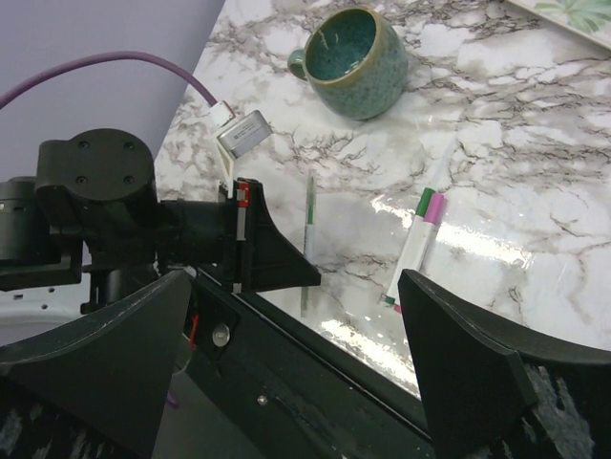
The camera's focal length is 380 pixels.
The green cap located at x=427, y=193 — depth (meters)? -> 0.377 meters
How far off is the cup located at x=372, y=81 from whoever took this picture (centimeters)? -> 38.0 centimeters
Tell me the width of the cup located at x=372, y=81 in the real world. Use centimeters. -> 12.0 centimeters
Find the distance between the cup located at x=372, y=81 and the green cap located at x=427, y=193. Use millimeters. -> 126 millimeters
